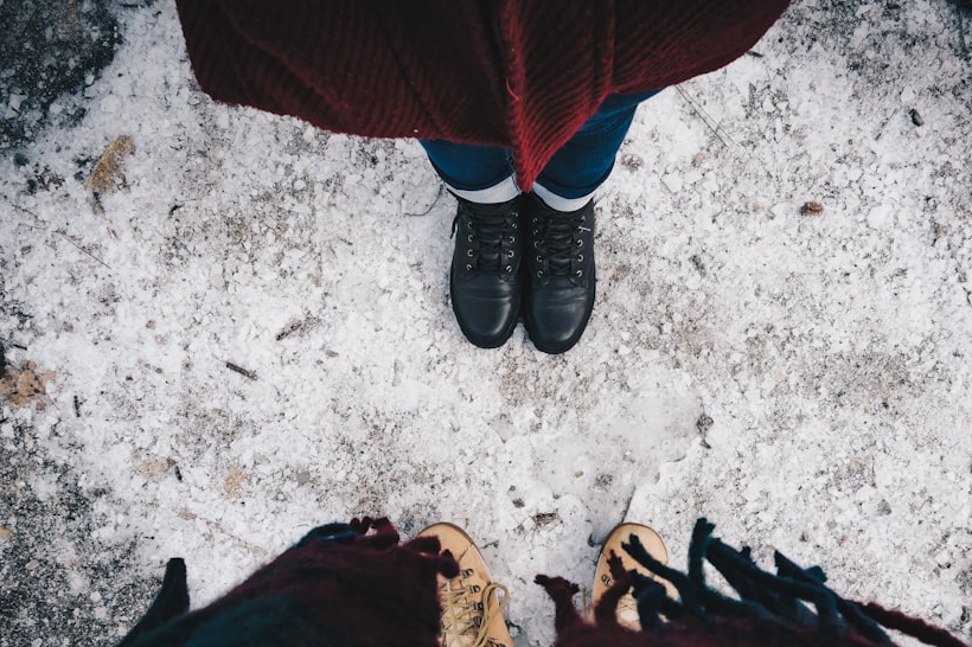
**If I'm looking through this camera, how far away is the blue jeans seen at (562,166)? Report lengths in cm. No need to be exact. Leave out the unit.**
89

